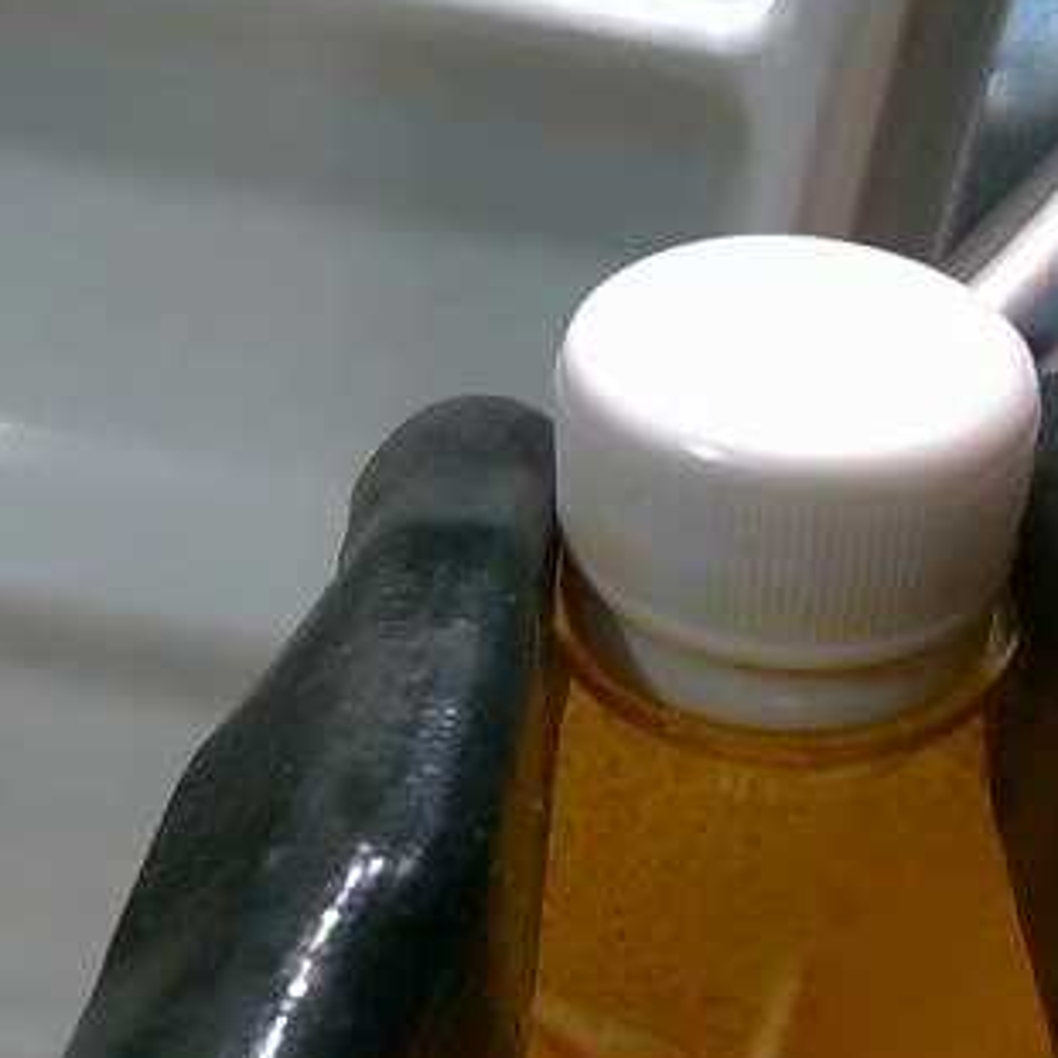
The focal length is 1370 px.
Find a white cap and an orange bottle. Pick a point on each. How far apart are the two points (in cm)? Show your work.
White cap: at (800, 414), depth ≈ 7.1 cm
Orange bottle: at (783, 1025), depth ≈ 9.0 cm
Gap across the image ≈ 4.1 cm
Depth gap = 9.0 - 7.1 = 1.9 cm
Straight-line distance = √(gap across the image² + depth gap²) = √(4.1² + 1.9²) = 4.5 cm
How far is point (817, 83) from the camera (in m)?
0.35
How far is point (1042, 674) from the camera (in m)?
0.08
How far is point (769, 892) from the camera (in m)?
0.08
